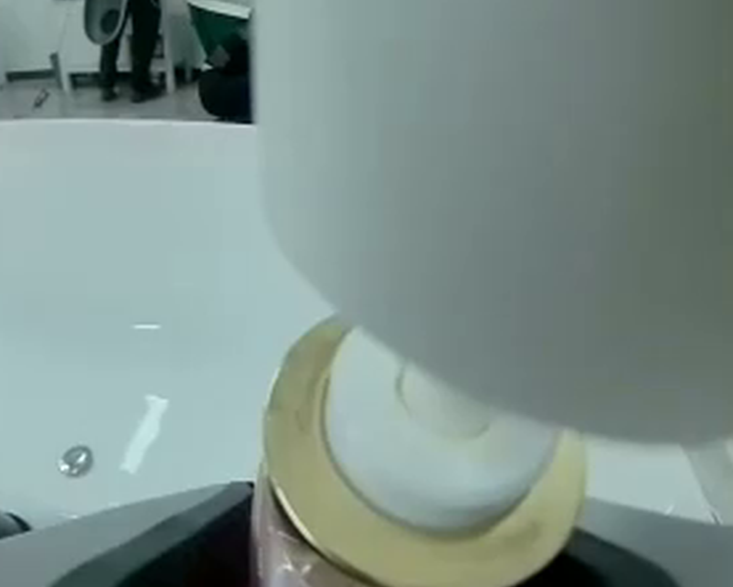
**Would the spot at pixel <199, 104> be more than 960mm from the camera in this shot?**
yes

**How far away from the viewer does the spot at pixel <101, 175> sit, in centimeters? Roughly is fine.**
It's roughly 66cm from the lens.

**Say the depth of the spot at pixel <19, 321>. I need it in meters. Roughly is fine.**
The spot at pixel <19, 321> sits about 0.76m away.

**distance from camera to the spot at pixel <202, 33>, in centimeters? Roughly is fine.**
It's 219cm away.

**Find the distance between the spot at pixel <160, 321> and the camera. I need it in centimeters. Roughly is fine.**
It's 81cm away.

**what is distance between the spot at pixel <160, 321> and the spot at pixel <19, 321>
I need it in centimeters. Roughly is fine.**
Approximately 37cm.

